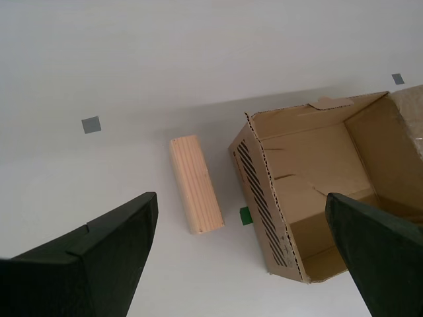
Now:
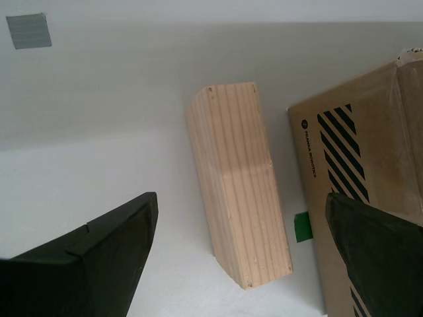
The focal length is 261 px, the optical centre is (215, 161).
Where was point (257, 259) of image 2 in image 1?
[203, 218]
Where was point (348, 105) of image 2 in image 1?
[243, 139]
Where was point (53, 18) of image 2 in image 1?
[102, 117]
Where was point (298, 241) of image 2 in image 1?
[243, 224]
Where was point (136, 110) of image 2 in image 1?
[143, 156]
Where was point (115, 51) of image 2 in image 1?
[131, 128]
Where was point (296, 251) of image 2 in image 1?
[242, 230]
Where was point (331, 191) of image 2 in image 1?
[250, 187]
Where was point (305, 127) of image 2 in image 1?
[235, 155]
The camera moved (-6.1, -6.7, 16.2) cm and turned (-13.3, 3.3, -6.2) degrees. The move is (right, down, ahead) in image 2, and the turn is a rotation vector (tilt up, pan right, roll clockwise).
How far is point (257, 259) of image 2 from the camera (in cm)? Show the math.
Same point in image 1: (203, 218)
Lens distortion: small
Without the rotation = (203, 218) rotated by (13.3, -3.3, 6.2) degrees = (186, 154)
Parallax in y = 154 - 259 = -105 px
Pixels from centre = 154 - 161 = -7 px
Depth = (focal length · move down - pixels from centre · move ahead) / parallax = (261 · (-6.7) - (-7) · 16.2) / (-105) = (-1748.7 - (-113.4)) / (-105) = -1635.3 / (-105) = 15.6 cm
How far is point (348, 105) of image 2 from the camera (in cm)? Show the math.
Same point in image 1: (243, 139)
Lens distortion: small
Without the rotation = (243, 139) rotated by (13.3, -3.3, 6.2) degrees = (234, 79)
Parallax in x = 234 - 348 = -114 px
Pixels from centre = 234 - 215 = 19 px
Depth = (focal length · move right - pixels from centre · move ahead) / parallax = (261 · (-6.1) - 19 · 16.2) / (-114) = (-1592.1 - 307.8) / (-114) = -1899.9 / (-114) = 16.7 cm
